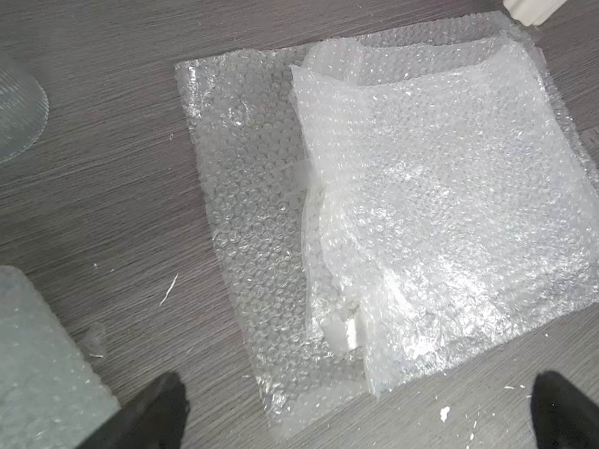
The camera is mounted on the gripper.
Q: To grab the bubble wrap at (413,215), do I steer left or right?
A: Right
Q: What is the forward (approach-axis) distance from the jaw tips to the bubble wrap at (413,215)?
A: About 8.8 inches
